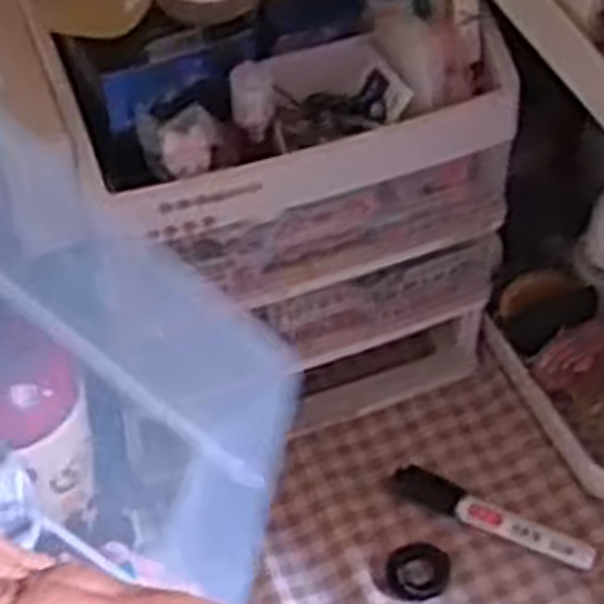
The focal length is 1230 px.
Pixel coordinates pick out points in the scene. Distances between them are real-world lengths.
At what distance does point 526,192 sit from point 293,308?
0.905 feet

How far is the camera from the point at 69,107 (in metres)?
0.61

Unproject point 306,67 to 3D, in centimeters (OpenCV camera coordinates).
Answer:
(0.3, -12.5, 65.0)

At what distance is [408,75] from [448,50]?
0.03 metres

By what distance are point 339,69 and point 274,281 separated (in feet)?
0.39

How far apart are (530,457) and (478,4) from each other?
0.950ft

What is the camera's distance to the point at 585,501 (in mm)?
748

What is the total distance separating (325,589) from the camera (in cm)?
71.6

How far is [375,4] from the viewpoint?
0.62 meters

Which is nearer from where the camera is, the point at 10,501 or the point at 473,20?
the point at 10,501

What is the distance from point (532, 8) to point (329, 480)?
0.31 m

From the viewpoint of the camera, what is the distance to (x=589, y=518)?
741mm

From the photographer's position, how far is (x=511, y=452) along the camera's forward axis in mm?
765

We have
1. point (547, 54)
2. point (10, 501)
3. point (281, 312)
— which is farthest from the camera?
point (281, 312)

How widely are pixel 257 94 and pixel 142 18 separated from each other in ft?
0.21

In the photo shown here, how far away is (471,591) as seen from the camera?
2.341ft

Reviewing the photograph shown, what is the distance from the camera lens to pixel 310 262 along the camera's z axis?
2.176 ft

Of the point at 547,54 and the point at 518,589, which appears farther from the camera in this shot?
the point at 518,589

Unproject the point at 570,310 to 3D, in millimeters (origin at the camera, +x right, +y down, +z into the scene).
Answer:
(173, 5, 782)

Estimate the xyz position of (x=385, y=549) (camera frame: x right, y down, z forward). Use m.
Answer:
(0.050, 0.147, 0.738)

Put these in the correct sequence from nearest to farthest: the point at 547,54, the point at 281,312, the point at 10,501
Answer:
the point at 10,501
the point at 547,54
the point at 281,312

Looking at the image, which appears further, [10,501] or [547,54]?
[547,54]

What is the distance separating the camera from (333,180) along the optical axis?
2.077 ft
